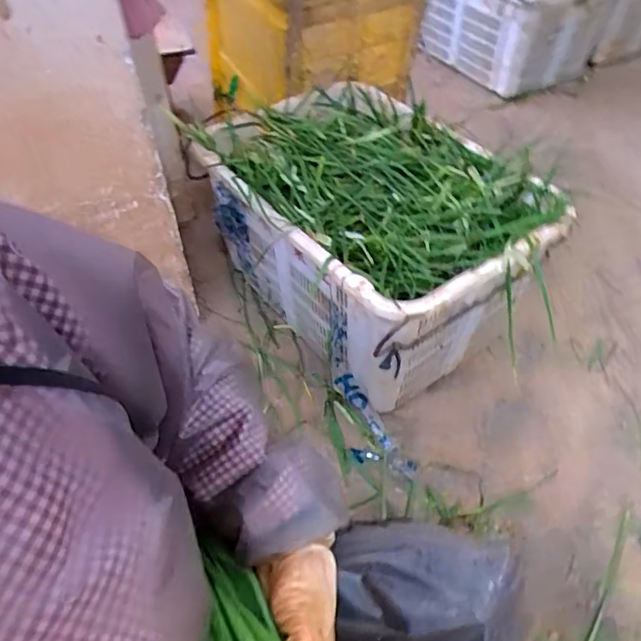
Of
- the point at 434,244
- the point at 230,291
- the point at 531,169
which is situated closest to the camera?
the point at 434,244

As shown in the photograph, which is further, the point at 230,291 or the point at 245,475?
the point at 230,291

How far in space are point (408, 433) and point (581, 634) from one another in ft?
1.381

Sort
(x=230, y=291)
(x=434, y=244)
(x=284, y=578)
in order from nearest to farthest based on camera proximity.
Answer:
1. (x=284, y=578)
2. (x=434, y=244)
3. (x=230, y=291)

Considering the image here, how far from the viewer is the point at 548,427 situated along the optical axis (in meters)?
1.099

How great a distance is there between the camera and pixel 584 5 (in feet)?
6.139

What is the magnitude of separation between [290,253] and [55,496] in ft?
2.654

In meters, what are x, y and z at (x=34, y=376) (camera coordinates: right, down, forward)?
(-0.119, 0.023, 0.229)

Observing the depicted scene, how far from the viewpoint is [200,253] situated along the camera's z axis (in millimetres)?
1520

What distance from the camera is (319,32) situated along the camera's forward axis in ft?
3.809

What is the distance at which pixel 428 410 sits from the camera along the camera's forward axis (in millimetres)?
1143

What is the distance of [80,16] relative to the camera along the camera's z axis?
0.753 m

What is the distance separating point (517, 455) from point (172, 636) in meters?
0.926

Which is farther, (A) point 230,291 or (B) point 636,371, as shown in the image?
(A) point 230,291

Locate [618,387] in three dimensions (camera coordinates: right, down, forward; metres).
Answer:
(0.637, 0.144, 1.173)

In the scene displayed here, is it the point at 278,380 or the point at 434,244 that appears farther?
the point at 278,380

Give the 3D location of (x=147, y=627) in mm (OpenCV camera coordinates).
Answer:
(-81, 144, 258)

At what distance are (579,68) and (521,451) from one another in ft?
5.664

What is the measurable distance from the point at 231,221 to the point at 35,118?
0.395 meters

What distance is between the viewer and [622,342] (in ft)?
4.155

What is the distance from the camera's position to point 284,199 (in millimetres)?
997

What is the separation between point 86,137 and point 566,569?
1.089 m
